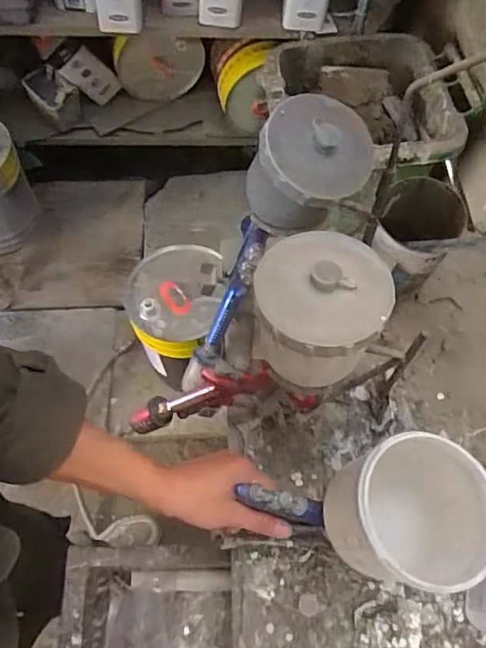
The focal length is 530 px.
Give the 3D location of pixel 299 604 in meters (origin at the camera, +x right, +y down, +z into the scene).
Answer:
(0.057, 0.290, 0.555)

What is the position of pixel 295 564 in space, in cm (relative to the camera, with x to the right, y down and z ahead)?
(5.6, 25.6, 57.1)

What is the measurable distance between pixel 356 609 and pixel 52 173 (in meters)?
1.729

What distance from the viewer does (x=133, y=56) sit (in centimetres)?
149.4

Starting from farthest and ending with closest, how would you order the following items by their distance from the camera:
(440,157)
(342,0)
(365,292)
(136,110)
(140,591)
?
(136,110)
(342,0)
(440,157)
(140,591)
(365,292)

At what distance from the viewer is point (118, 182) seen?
6.075ft

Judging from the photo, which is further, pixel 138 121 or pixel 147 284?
pixel 138 121

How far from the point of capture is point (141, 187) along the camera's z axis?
184.9 centimetres

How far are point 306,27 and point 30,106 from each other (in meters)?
0.836

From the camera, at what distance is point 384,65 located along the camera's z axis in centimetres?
129.5

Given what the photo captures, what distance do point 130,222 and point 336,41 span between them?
854 millimetres

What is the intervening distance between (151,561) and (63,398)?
281 millimetres

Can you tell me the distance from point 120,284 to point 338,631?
1.265 m

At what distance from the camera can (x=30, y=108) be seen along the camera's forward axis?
1.550 meters

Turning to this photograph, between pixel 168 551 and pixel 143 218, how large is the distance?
132.2 centimetres

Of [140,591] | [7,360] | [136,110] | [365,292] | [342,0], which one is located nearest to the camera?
[365,292]

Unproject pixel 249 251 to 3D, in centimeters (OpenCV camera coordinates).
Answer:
(0.7, -8.1, 59.0)

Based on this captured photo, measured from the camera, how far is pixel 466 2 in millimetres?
1300

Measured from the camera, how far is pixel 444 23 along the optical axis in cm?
139.1

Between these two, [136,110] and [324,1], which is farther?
[136,110]

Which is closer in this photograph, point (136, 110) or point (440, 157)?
point (440, 157)

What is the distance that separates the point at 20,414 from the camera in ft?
1.418

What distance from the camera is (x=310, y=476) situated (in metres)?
0.617
